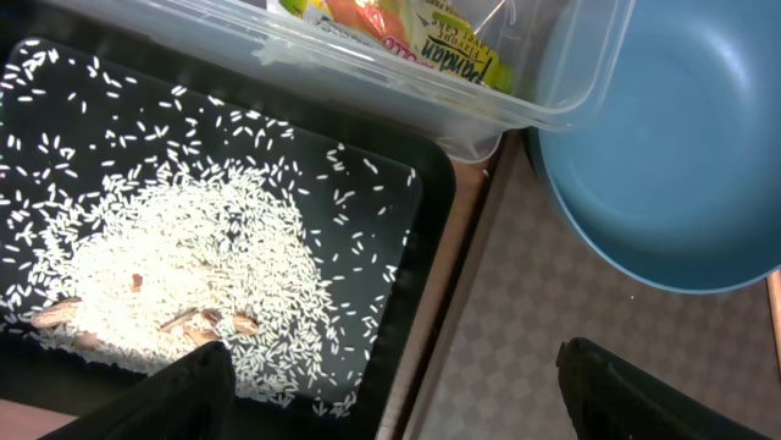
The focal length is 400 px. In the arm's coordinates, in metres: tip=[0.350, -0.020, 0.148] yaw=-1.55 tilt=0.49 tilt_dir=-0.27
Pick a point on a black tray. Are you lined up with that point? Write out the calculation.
Black tray: at (50, 380)
Where the gripper would land: (354, 278)
Offset right in the image ≈ -0.168 m
Offset up in the image ≈ -0.055 m
Image right, in the arm's axes = (cos(yaw), sin(yaw)) = (cos(-1.55), sin(-1.55)) = (0.021, -1.000)
Image up, in the arm's axes = (-sin(yaw), cos(yaw)) = (1.000, 0.021)
Move = offset right × image right + offset up × image up = -0.168 × (0.021, -1.000) + (-0.055) × (1.000, 0.021) = (-0.059, 0.167) m
New position = tip + move = (0.350, -0.020) + (-0.059, 0.167) = (0.291, 0.147) m
Distance to move = √((-0.059)² + 0.167²) = 0.177 m
Lined up (within 0.02 m)? 0.177 ≥ 0.02, so no
